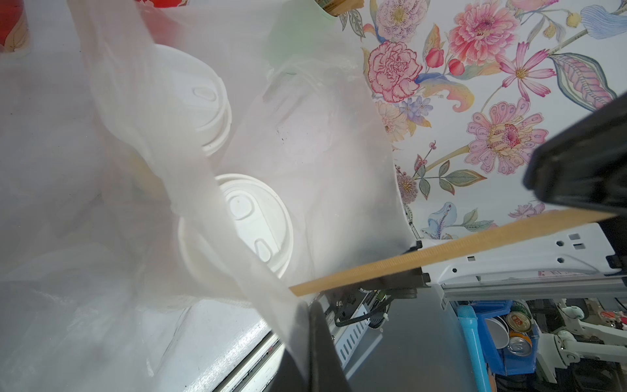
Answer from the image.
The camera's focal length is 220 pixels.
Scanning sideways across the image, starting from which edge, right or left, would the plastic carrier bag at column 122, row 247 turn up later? right
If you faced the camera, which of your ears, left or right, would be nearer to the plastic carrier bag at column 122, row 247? right
